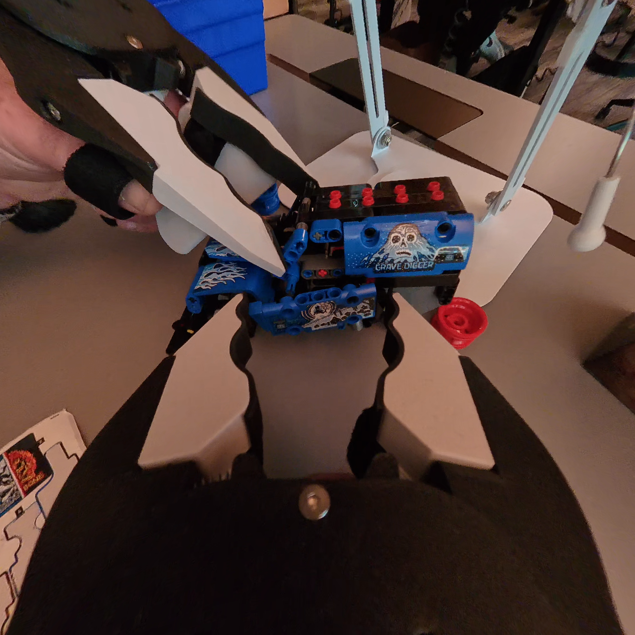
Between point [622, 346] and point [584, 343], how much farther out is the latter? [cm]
Estimated 3.2 cm.
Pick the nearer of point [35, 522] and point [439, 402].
It looks like point [439, 402] is nearer.
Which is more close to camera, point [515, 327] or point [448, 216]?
Should be point [448, 216].
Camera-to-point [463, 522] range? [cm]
The camera is 4.7 cm from point [463, 522].
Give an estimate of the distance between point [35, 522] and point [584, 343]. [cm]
About 35.1 cm.
